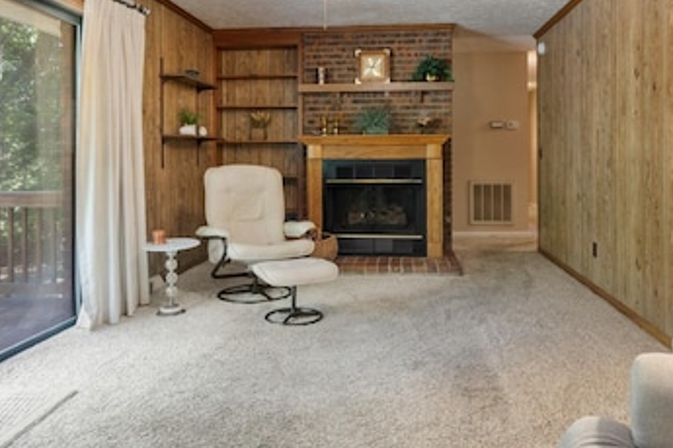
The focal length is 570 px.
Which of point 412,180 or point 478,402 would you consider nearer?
point 478,402

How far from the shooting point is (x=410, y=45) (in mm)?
5780

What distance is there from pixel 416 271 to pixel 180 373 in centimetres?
270

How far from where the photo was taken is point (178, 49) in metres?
5.12

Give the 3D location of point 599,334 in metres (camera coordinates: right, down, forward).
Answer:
(1.56, 0.64, 3.38)

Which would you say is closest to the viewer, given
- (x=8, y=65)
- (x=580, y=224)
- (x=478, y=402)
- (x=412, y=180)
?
(x=478, y=402)

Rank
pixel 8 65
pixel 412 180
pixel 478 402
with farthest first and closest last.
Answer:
1. pixel 412 180
2. pixel 8 65
3. pixel 478 402

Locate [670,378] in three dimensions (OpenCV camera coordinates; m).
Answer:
(0.69, 0.32, 1.19)

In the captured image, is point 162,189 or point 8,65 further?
point 162,189

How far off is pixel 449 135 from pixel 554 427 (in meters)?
3.86

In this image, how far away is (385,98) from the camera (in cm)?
588

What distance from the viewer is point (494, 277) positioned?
4940mm

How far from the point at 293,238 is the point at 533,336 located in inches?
93.0

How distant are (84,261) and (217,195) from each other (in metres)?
1.20

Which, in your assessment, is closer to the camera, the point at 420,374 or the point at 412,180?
the point at 420,374

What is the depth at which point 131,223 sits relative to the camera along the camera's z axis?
396 cm

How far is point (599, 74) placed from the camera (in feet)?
13.6

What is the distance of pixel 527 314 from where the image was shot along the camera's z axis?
12.5ft

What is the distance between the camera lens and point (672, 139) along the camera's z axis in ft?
9.96

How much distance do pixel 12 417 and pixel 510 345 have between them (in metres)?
2.38

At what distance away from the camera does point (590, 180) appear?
4494mm

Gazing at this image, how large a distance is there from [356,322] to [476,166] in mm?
4232

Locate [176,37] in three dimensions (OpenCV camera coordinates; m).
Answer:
(-1.43, -1.69, 5.07)
